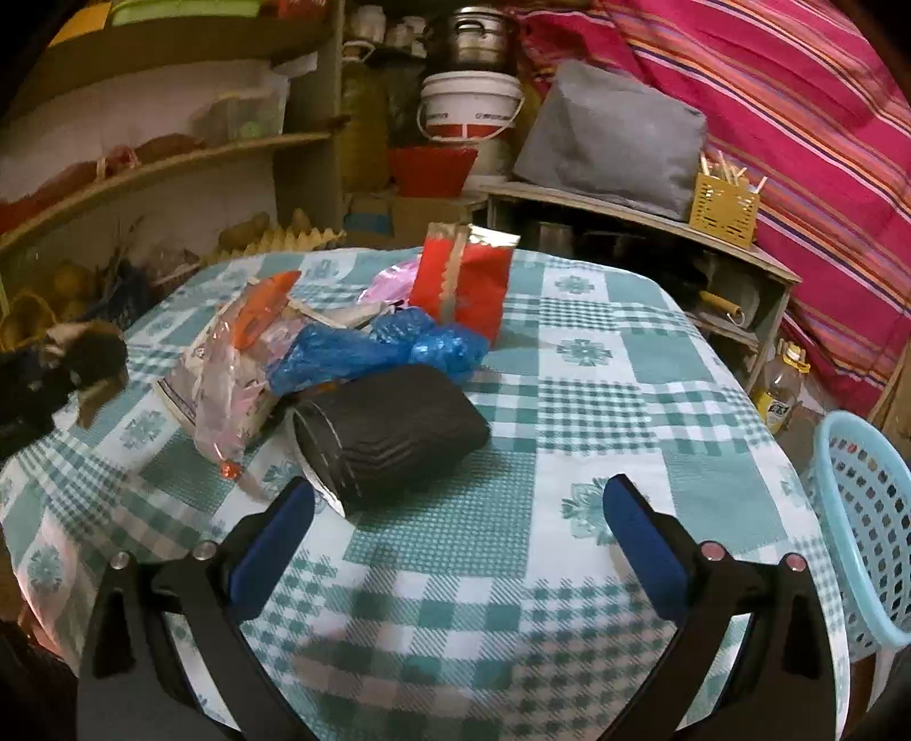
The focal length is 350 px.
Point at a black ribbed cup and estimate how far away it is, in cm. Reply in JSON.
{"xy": [392, 439], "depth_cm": 13.9}
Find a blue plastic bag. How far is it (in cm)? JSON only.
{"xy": [375, 347], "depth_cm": 19.4}
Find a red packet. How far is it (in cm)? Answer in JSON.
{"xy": [463, 285], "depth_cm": 24.1}
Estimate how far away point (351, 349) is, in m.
0.183
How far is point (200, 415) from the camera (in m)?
0.153
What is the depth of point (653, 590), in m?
0.068
